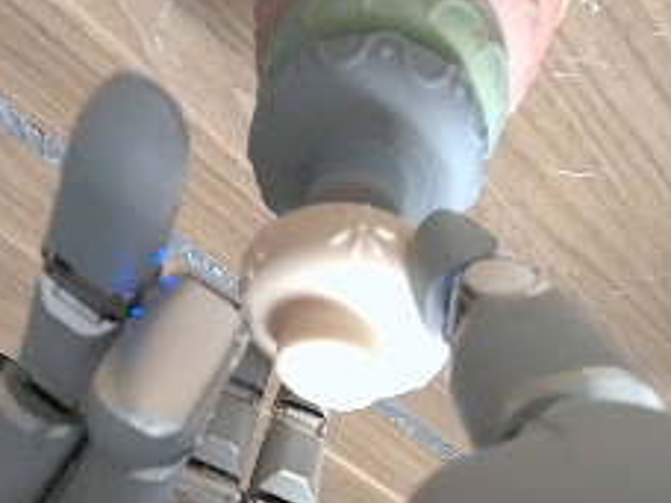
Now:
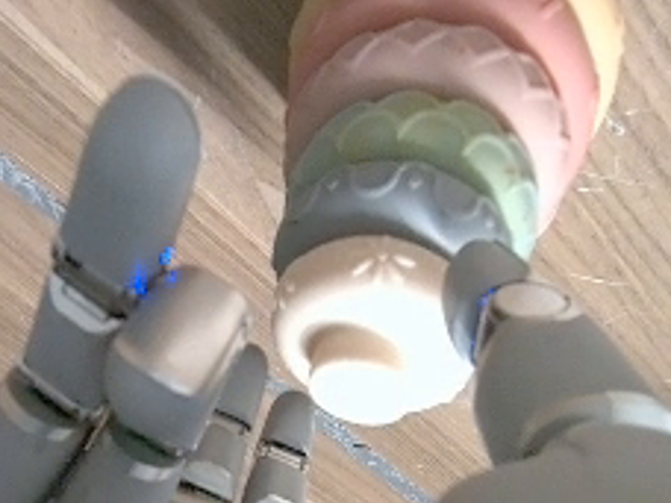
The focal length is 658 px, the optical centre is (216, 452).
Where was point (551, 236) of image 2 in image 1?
[525, 124]
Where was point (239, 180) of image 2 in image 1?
[214, 88]
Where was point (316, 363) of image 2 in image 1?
moved
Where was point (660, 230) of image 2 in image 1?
[635, 115]
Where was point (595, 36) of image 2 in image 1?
out of view
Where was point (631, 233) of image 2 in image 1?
[606, 120]
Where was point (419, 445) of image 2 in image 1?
hidden
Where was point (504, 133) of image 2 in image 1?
out of view
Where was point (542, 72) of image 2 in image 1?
out of view
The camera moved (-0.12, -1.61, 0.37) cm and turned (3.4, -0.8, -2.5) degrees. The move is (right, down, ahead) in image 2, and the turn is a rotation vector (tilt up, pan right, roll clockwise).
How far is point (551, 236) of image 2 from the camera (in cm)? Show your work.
Same point in image 1: (525, 124)
Lens distortion: small, but non-square pixels can throw off triangulation
Depth by eye ~ 23.8 cm
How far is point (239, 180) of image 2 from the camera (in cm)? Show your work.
Same point in image 1: (214, 88)
Lens distortion: small, but non-square pixels can throw off triangulation
Depth by eye ~ 26.5 cm
